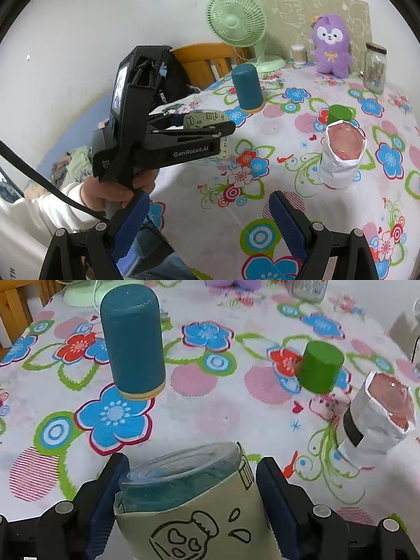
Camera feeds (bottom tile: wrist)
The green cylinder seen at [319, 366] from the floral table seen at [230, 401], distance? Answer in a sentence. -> They're about 0.11 m apart.
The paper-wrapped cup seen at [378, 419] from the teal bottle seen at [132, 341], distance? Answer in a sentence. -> They're about 0.22 m apart.
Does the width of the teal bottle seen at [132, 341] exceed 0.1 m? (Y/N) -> N
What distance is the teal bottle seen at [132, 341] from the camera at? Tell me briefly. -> Looks like 0.21 m.
